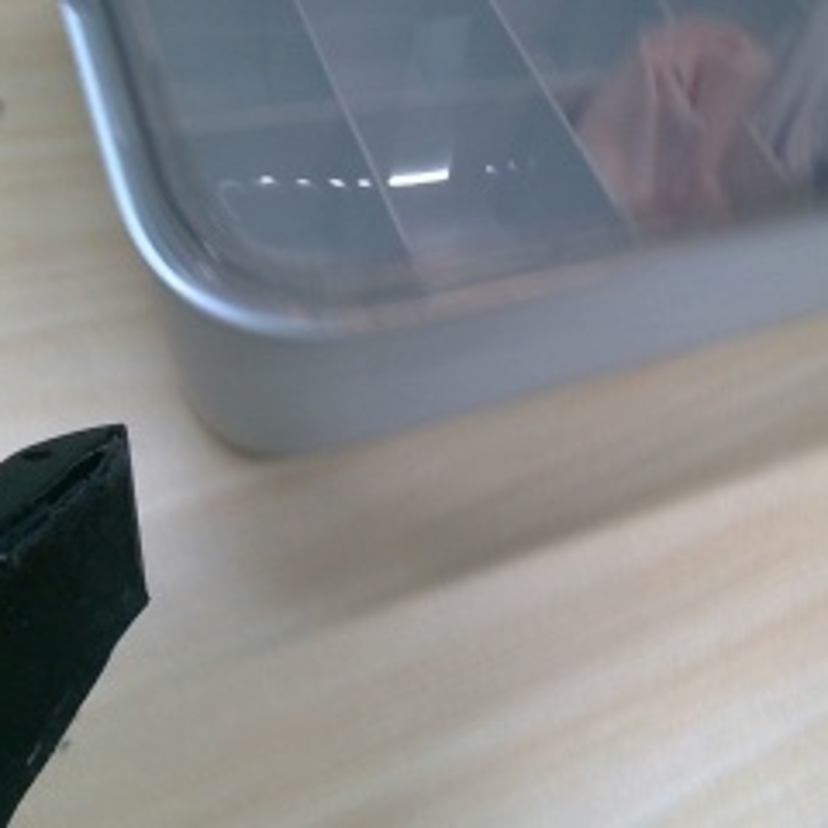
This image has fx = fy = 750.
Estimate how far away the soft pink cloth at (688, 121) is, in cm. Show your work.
Actual size ≈ 4.9 cm
Endpoints: (596, 92), (741, 138)
Apparent size = sqrt((741 - 596)^2 + (138 - 92)^2) = 152 px
Depth = focal length * actual size / apparent size = 750 * 4.9 / 152 = 24.2 cm
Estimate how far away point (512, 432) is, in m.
0.232
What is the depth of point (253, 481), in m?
0.209
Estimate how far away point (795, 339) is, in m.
0.273
